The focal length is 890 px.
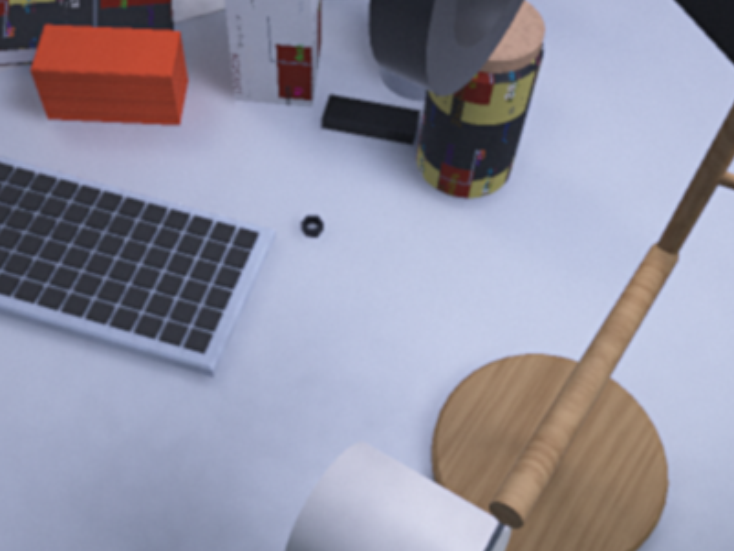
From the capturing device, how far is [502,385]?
2.033 ft

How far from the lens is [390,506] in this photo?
1.338 ft

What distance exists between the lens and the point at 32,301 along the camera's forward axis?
0.64m

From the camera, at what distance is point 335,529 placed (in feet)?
1.33

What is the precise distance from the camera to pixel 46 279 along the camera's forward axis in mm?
648

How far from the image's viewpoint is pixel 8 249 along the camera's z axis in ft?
2.18

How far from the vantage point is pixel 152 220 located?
26.86 inches

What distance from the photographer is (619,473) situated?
58.7 centimetres
